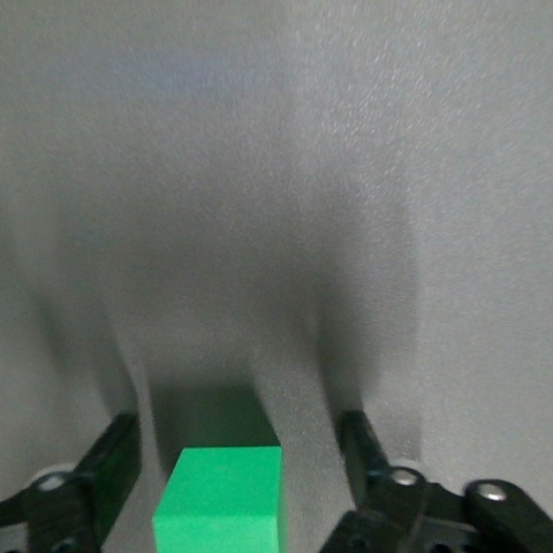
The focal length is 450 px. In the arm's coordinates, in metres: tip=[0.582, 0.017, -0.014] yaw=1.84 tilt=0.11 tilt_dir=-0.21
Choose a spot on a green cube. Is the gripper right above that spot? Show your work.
Green cube: pixel (219, 499)
Going straight down, the gripper lands at: (242, 450)
Error right in the picture ≈ -0.002 m
Error up in the picture ≈ 0.008 m, ignoring height (the point only appears below the landing spot because of the viewpoint)
Picture right, in the arm's axes = (cos(yaw), sin(yaw)) = (cos(1.84), sin(1.84)) = (-0.266, 0.964)
Picture up, in the arm's axes = (-sin(yaw), cos(yaw)) = (-0.964, -0.266)
Move = error right * picture right + error up * picture up = -0.002 * (-0.266, 0.964) + 0.008 * (-0.964, -0.266) = (-0.007, -0.004) m
New position = tip + move = (0.582, 0.017) + (-0.007, -0.004) = (0.575, 0.013) m
Distance to move = sqrt((-0.007)^2 + (-0.004)^2) = 0.008 m
Lined up (within 0.02 m)? 0.008 < 0.02, so yes
